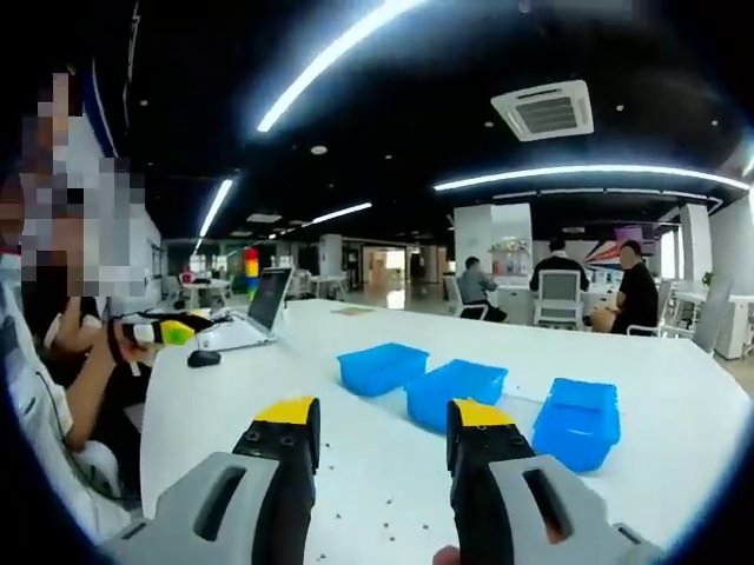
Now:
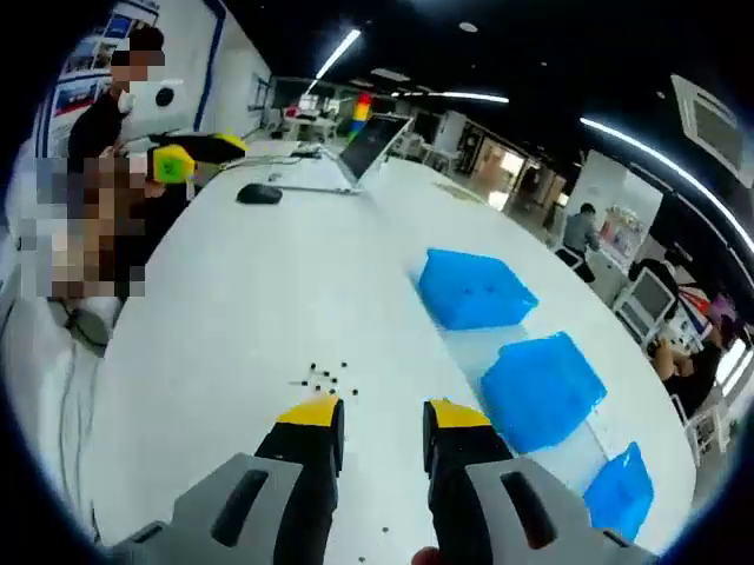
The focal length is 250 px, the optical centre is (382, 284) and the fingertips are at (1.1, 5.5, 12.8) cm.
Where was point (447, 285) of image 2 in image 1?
[359, 373]
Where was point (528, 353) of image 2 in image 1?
[428, 382]
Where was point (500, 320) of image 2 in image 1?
[406, 377]
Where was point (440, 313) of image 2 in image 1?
[362, 391]
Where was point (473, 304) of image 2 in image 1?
[378, 372]
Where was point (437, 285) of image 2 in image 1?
[353, 376]
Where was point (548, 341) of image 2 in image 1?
[443, 369]
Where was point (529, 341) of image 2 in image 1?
[426, 375]
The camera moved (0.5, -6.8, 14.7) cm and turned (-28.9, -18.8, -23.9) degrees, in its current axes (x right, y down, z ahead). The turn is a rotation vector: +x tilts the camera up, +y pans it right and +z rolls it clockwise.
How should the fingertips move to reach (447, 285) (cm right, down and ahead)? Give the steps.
In image 1: (359, 373)
Lens distortion: too large to triangulate
Depth by eye ≈ 31.4 cm
Right of the camera = (x − centre x) × depth / focal length = (447 − 382) × 31.4 / 250 = 8.2 cm
Down from the camera = (y − centre y) × depth / focal length = (285 − 284) × 31.4 / 250 = 0.1 cm
From the fingertips = (right, down, depth) − fingertips = (8.2, 0.1, 31.4) − (1.1, 5.5, 12.8) = (7.1, -5.4, 18.6) cm
Between the fingers? no
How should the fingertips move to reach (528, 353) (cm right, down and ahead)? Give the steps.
In image 1: (428, 382)
Lens distortion: large, but it mostly cancels out here
Without the rotation = (428, 382) rotated by (28.9, 18.8, 23.9) degrees = (493, 284)
Disparity in y = 284 − 353 = -69 px
Pixels from centre = 284 − 284 = 0 px
Depth = (focal length × move down − pixels from centre × move ahead) / disparity = (250 × (-6.8) − 0 × 14.7) / (-69) = (-1700 − 0) / (-69) = -1700 / (-69) = 24.6 cm
Right of the camera ≈ 16.9 cm
Down from the camera ≈ 8.0 cm
From the fingertips = (right, down, depth) − fingertips = (16.9, 8.0, 24.6) − (1.1, 5.5, 12.8) = (15.8, 2.5, 11.8) cm
Between the fingers? no
